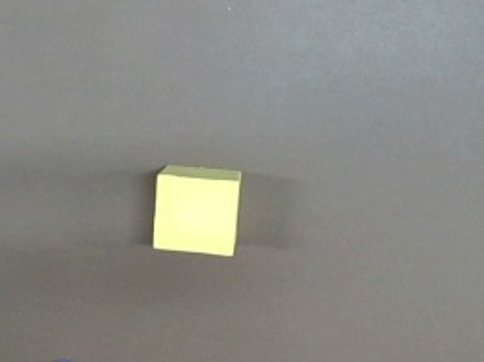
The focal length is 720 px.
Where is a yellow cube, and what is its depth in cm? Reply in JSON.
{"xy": [195, 195], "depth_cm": 55.6}
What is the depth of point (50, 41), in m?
0.603
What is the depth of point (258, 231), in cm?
61.5
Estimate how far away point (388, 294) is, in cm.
61.8
